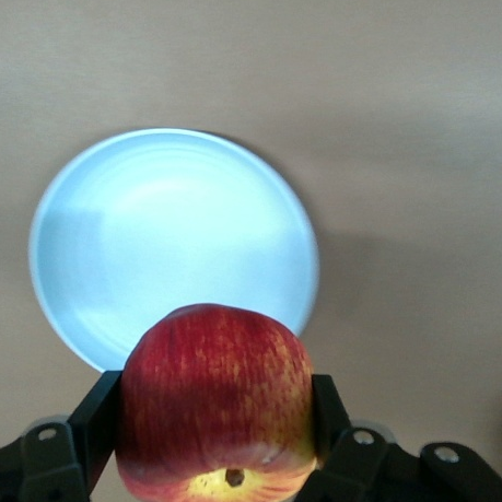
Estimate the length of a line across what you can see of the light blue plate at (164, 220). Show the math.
Real size ≈ 19.5 cm
Edges: (31, 269), (307, 215)
Size in the image = √((307 - 31)² + (269 - 215)²) = 281 px
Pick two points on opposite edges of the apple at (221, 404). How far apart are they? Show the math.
Real size ≈ 5.8 cm
Edges: (123, 404), (311, 404)
Size in the image = 311 - 123 = 188 px
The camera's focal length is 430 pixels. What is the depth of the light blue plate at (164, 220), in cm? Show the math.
Distance from the camera = focal length × real size / size in the image = 430 × 19.5 / 281 = 29.8 cm
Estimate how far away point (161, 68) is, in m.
0.28
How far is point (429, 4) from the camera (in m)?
0.27
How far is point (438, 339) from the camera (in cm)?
34.1
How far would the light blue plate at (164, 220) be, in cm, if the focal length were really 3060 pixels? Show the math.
Distance from the camera = focal length × real size / size in the image = 3060 × 19.5 / 281 = 212.3 cm
